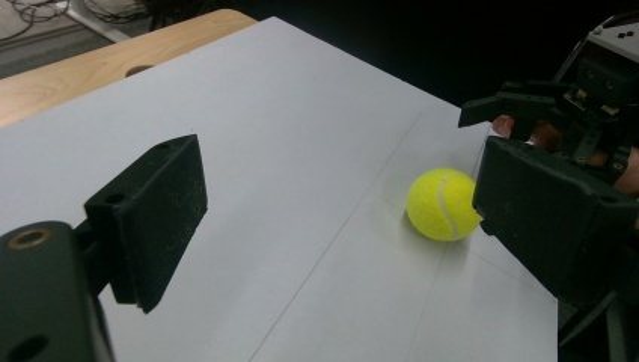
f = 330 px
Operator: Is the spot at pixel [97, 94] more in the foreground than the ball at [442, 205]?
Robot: no
